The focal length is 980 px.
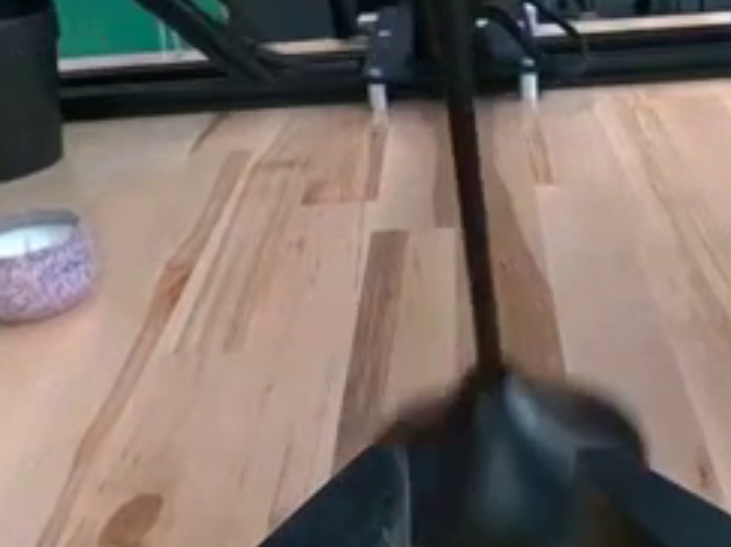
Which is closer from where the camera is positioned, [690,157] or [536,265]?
[536,265]

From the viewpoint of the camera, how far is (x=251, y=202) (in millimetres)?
575

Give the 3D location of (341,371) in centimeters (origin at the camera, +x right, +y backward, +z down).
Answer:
(-0.9, -40.2, 4.0)

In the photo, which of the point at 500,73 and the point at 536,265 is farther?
the point at 500,73

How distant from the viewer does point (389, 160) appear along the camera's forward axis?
61.1 cm

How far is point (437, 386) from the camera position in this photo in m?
0.386

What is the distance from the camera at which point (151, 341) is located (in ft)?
1.451

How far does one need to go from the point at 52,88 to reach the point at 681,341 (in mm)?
459

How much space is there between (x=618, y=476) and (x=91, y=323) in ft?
1.309

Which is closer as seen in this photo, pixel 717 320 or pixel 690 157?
pixel 717 320

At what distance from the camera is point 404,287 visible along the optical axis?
1.522 feet

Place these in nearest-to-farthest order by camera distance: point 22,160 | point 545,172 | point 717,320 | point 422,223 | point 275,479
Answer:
point 275,479, point 717,320, point 422,223, point 545,172, point 22,160

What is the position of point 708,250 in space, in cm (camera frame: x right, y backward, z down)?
(16.5, -46.2, -1.1)

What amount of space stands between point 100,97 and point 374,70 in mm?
209

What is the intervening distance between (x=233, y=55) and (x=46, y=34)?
13.4 centimetres

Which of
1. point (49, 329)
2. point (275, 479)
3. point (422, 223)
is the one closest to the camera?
point (275, 479)

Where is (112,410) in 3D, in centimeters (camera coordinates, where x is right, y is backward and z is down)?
(-10.1, -39.5, 5.5)

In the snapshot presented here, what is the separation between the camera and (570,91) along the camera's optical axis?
697 mm

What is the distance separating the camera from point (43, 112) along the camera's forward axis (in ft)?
2.172

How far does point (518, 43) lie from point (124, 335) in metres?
0.392

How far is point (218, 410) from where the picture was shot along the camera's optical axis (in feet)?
1.271

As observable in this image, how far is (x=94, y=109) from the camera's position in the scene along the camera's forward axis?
0.751m

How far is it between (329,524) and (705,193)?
47.8 cm
